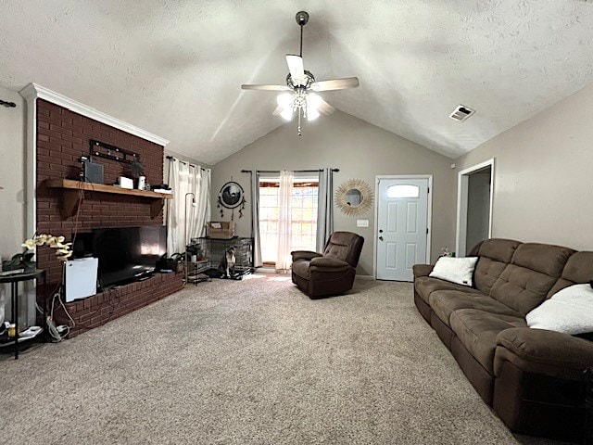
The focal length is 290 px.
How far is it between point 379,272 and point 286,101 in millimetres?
3928

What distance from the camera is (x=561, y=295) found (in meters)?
2.02

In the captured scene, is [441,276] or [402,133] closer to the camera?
[441,276]

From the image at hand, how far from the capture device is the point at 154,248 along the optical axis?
4.41m

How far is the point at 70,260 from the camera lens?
3012 millimetres

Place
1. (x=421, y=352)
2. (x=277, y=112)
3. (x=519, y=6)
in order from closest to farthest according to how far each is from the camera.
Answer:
(x=519, y=6)
(x=421, y=352)
(x=277, y=112)

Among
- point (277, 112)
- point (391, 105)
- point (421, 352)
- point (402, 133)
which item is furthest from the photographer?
point (402, 133)

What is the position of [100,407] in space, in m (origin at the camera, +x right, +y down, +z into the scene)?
(-1.24, 1.17, 1.85)

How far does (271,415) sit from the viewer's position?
1797 mm

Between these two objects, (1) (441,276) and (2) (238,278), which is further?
(2) (238,278)

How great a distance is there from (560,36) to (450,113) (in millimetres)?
1774

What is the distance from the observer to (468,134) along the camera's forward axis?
424 cm

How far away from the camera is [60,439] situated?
1.58 metres

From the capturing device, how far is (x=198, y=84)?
3783 millimetres

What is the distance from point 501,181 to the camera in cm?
371

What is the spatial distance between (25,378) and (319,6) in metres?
3.98

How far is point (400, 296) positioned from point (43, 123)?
4.98 metres

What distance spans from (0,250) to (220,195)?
400 centimetres

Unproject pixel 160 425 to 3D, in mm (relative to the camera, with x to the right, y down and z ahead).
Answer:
(-788, 1181, 1695)

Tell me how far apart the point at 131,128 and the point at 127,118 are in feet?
0.79

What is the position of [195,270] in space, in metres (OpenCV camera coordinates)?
(-1.91, 0.90, 5.49)

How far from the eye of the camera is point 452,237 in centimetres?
536

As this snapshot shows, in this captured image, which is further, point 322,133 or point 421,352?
point 322,133
